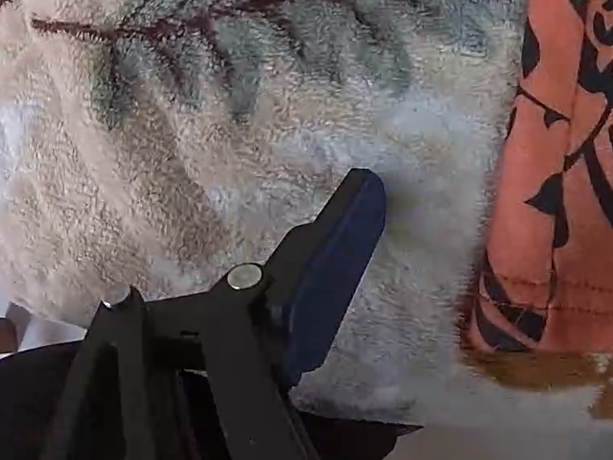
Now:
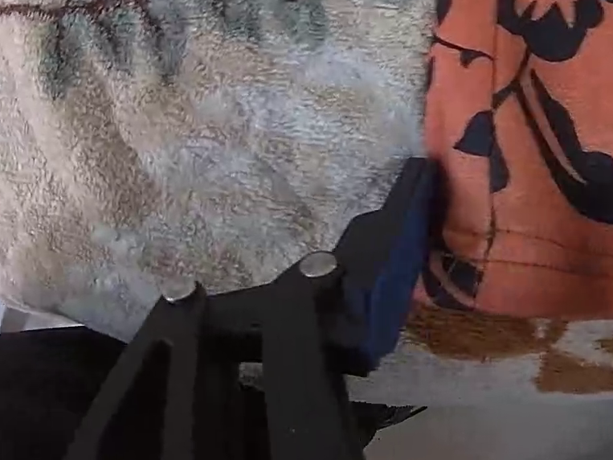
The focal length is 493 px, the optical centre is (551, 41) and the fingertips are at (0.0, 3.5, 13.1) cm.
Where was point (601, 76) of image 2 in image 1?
out of view
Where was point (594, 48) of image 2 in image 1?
out of view
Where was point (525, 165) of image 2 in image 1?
[587, 221]
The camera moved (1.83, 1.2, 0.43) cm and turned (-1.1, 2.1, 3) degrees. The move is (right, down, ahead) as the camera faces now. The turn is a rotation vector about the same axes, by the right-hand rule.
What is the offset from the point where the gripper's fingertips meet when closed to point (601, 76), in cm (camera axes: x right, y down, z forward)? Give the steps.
In image 1: out of view, so can't triangulate
Depth ~ 13.6 cm
Right of the camera = (x - centre x) * depth / focal length = (601 - 551) * 13.6 / 493 = 1.4 cm
Down from the camera = (y - centre y) * depth / focal length = (76 - 41) * 13.6 / 493 = 1.0 cm
From the fingertips = (right, down, depth) - fingertips = (1.4, 1.0, 13.6) - (0.0, 3.5, 13.1) = (1.4, -2.5, 0.5) cm
Between the fingers? no
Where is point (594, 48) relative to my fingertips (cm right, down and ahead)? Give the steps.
In image 1: out of view, so can't triangulate
Depth ~ 13.8 cm
Right of the camera = (x - centre x) * depth / focal length = (594 - 551) * 13.8 / 493 = 1.2 cm
Down from the camera = (y - centre y) * depth / focal length = (48 - 41) * 13.8 / 493 = 0.2 cm
From the fingertips = (right, down, depth) - fingertips = (1.2, 0.2, 13.8) - (0.0, 3.5, 13.1) = (1.2, -3.3, 0.7) cm
Between the fingers? no
